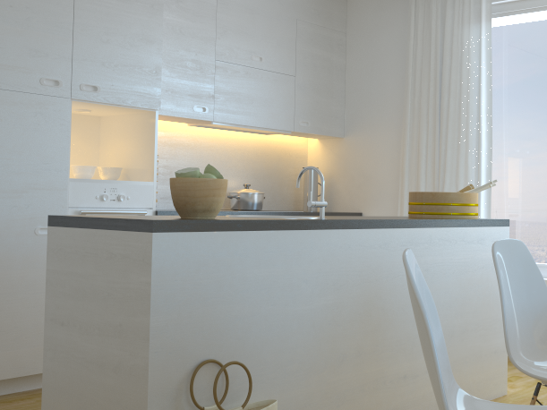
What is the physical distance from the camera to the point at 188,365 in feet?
8.62

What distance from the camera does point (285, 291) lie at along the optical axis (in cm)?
296

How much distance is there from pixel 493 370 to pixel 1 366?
2.51m

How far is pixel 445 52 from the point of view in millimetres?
5619

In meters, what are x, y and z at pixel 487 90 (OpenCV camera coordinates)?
(1.50, -0.80, 5.44)

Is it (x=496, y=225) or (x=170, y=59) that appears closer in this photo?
(x=496, y=225)

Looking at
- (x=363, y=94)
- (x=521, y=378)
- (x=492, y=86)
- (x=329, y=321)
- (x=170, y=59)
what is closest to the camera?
(x=329, y=321)

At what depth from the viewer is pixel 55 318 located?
2882 millimetres

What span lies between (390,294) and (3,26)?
2349mm

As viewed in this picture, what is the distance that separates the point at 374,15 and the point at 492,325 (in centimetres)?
298

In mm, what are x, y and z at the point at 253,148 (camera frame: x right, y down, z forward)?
(-151, -443, 6181)

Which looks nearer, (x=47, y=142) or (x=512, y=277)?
(x=512, y=277)

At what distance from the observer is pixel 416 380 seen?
360cm

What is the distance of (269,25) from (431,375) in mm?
4233

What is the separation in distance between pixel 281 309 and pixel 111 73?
2.16 metres

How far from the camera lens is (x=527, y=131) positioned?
17.6 ft

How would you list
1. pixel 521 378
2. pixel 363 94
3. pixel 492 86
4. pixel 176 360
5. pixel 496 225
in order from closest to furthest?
pixel 176 360, pixel 496 225, pixel 521 378, pixel 492 86, pixel 363 94

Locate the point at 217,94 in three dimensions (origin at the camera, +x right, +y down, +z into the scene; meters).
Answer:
(-0.37, -0.75, 5.38)

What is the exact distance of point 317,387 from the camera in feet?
10.2

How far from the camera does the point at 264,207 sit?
6281 millimetres

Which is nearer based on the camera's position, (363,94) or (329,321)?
(329,321)

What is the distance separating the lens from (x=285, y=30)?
585cm

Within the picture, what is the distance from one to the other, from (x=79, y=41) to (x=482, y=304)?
2.57 metres
